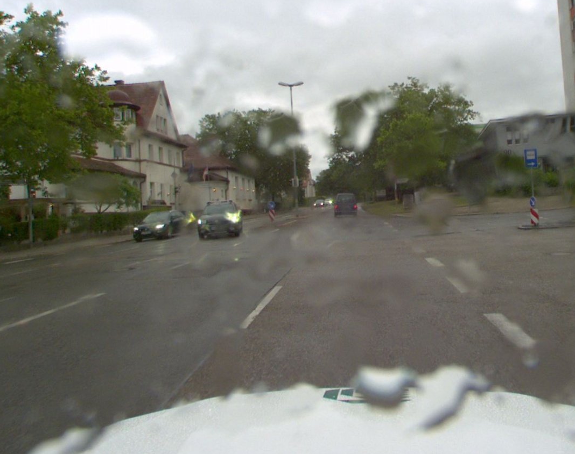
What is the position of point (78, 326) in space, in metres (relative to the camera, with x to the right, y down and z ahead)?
(-2.69, 1.27, 7.48)

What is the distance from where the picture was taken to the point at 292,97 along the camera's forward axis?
40243 millimetres

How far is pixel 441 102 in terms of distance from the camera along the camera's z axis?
74.3m

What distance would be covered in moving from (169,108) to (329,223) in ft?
96.3

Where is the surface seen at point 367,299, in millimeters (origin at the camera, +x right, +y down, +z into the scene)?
(1246, 1070, 7876)

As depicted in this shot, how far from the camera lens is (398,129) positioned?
154 feet

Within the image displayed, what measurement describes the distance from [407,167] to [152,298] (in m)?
41.2

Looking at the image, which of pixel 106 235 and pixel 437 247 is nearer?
pixel 437 247

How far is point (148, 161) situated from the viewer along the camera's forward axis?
49186mm

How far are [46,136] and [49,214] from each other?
1159 cm

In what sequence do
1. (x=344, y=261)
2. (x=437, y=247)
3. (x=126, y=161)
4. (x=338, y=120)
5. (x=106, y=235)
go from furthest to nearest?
(x=338, y=120), (x=126, y=161), (x=106, y=235), (x=437, y=247), (x=344, y=261)

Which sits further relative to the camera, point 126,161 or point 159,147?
point 159,147

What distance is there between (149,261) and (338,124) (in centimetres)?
4630

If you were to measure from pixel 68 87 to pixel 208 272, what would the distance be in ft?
56.7

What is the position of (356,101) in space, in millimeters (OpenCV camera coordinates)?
(9003, -15650, 64520)

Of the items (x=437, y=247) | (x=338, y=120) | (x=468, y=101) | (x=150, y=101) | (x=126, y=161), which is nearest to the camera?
(x=437, y=247)

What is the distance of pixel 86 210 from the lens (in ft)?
134

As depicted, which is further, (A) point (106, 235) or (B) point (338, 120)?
(B) point (338, 120)

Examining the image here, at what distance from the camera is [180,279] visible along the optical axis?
1134 centimetres

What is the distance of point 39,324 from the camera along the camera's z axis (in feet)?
25.4

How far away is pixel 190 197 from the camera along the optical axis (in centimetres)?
5758

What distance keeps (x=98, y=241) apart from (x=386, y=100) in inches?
1563

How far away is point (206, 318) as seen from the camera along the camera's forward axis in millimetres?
7387
